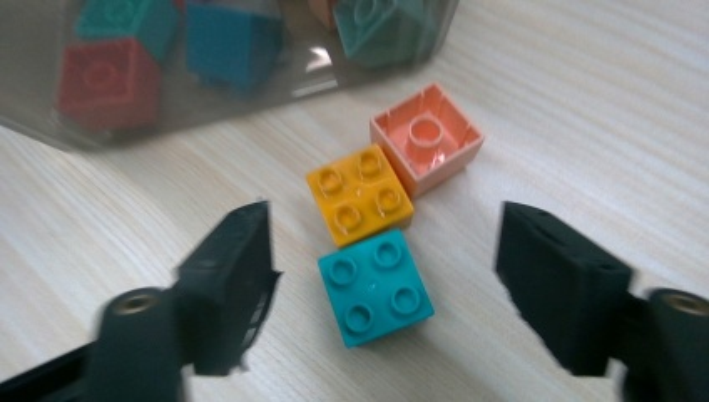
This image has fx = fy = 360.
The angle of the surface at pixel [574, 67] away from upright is 90°.
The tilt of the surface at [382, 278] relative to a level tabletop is 2°.
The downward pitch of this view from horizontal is 70°.
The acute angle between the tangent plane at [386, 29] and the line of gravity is 5°.
